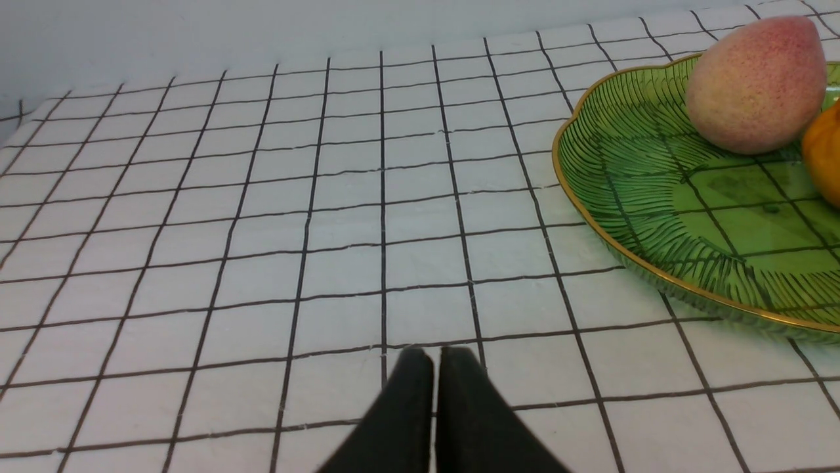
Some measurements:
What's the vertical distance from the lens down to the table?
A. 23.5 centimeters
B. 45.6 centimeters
A
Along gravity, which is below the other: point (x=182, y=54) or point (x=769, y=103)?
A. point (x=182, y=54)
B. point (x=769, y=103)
A
